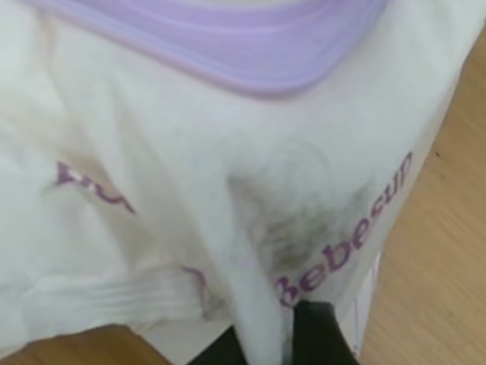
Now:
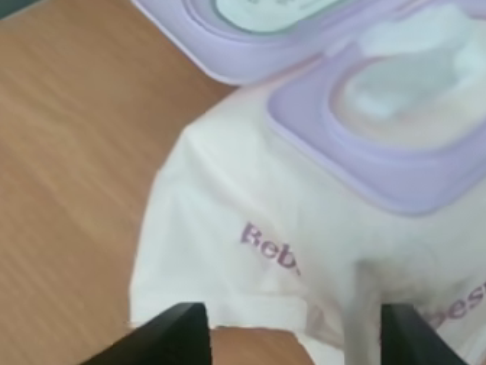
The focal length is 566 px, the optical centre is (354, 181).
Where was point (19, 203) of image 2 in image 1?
out of view
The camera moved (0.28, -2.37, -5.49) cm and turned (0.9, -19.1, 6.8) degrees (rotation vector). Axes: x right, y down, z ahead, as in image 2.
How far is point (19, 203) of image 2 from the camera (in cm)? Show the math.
In image 1: out of view, so can't triangulate
Depth: about 23.3 cm
